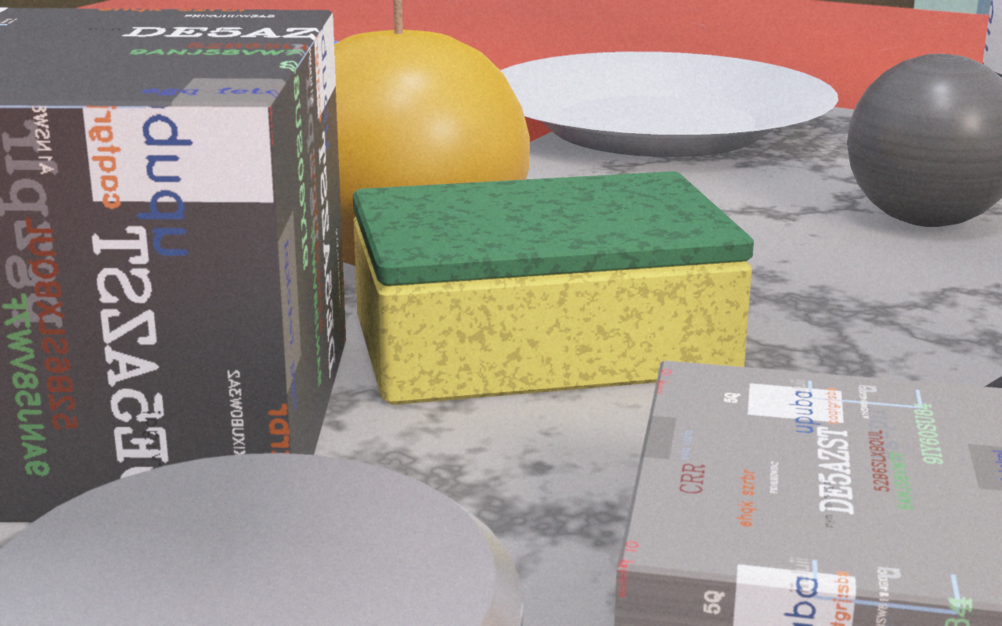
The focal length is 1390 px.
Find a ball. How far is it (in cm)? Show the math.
Pixel: (930, 140)
Endpoints: (924, 55), (924, 226)
Apparent span = 226 - 55 = 171 px
Actual span ≈ 5.5 cm
Depth = focal length * actual span / apparent span = 1390 * 5.5 / 171 = 44.7 cm
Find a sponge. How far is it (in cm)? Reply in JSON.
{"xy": [546, 284], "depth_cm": 33.4}
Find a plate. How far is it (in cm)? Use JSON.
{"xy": [664, 101], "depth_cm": 61.1}
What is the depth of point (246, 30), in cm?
31.6
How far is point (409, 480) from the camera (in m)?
0.235
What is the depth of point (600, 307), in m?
0.340
